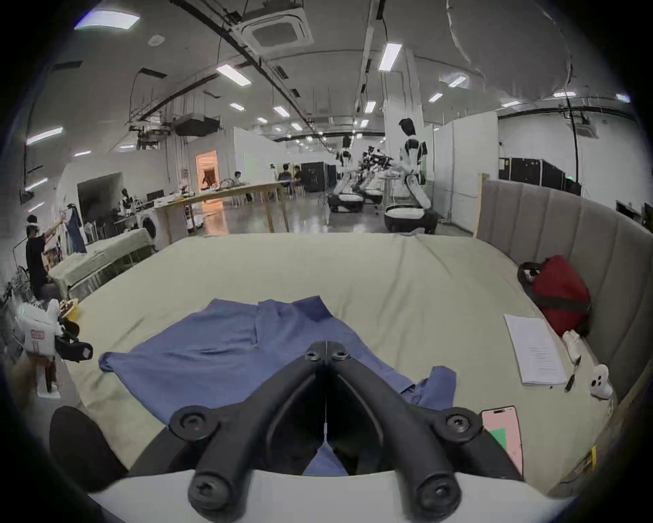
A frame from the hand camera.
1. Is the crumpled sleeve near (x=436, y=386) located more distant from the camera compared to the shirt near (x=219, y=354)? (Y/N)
N
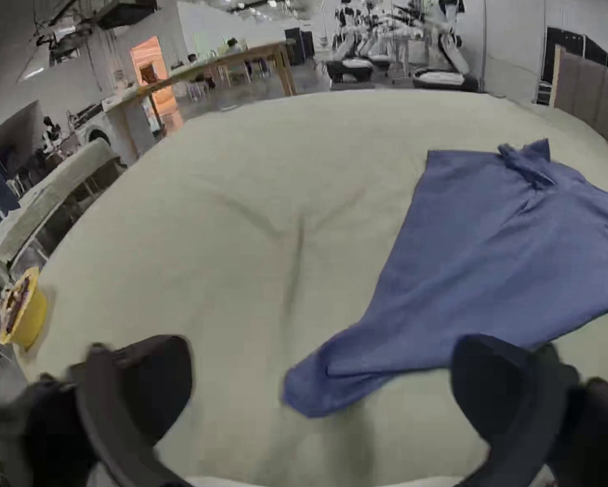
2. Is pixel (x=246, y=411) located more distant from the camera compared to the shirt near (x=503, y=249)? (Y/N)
N
